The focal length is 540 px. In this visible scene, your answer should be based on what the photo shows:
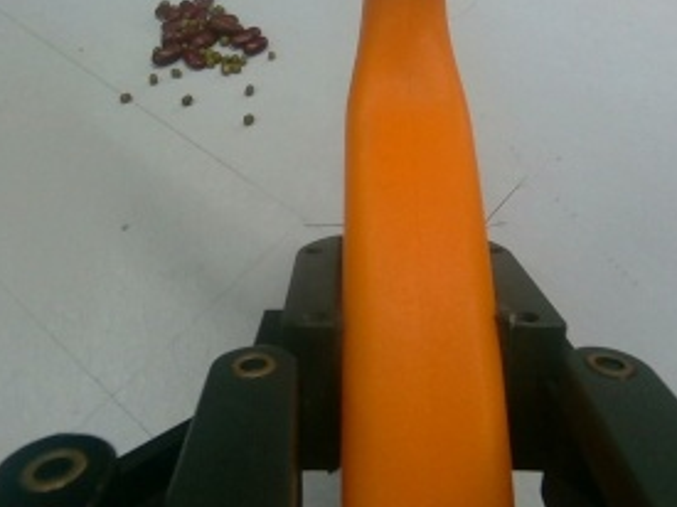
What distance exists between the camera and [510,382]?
7.7cm

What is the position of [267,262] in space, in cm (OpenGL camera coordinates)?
(-2.6, -0.3, -19.9)

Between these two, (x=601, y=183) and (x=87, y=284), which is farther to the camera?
(x=601, y=183)

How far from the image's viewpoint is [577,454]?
0.07 meters

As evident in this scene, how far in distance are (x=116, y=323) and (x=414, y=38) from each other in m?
0.14

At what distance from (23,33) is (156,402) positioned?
0.21 meters

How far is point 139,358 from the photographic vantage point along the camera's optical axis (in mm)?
179

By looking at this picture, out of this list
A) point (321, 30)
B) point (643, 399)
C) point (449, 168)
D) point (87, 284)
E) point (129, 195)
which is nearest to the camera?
point (643, 399)

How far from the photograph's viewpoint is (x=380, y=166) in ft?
0.30

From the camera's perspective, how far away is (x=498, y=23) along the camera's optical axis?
28.1cm

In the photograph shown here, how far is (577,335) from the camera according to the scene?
18.3 cm

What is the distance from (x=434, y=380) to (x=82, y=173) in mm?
196

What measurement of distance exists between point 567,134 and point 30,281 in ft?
0.74

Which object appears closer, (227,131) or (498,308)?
(498,308)

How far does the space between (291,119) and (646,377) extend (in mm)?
197

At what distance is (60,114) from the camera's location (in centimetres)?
24.1

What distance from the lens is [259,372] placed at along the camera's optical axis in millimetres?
71

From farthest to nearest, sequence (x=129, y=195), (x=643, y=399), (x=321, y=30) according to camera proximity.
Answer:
1. (x=321, y=30)
2. (x=129, y=195)
3. (x=643, y=399)

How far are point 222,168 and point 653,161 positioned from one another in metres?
0.18

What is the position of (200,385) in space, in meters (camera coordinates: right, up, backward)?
(-0.044, -0.042, -0.174)

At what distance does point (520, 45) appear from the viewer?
0.27 meters

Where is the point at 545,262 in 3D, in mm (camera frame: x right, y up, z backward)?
(78, -3, -199)
